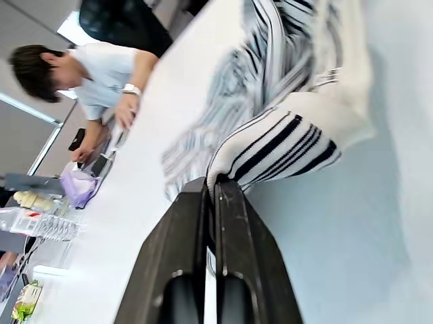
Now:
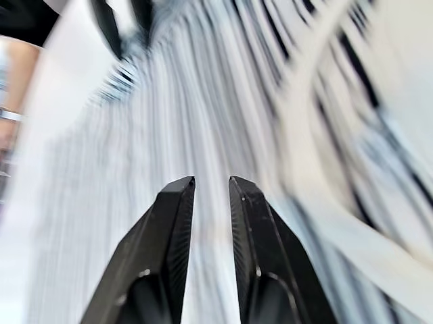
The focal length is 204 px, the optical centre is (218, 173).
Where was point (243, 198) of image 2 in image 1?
on the gripper
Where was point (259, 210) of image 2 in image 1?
on the gripper
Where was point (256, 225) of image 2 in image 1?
on the gripper
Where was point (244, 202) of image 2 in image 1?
on the gripper
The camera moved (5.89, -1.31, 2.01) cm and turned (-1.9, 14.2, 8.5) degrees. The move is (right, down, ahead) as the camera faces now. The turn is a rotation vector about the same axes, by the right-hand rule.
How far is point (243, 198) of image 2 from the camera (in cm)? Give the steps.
Match in image 1: it moves with the camera, so can't triangulate
Depth ≈ 7.3 cm
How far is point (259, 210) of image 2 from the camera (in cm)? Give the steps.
Match in image 1: it moves with the camera, so can't triangulate
Depth ≈ 6.8 cm
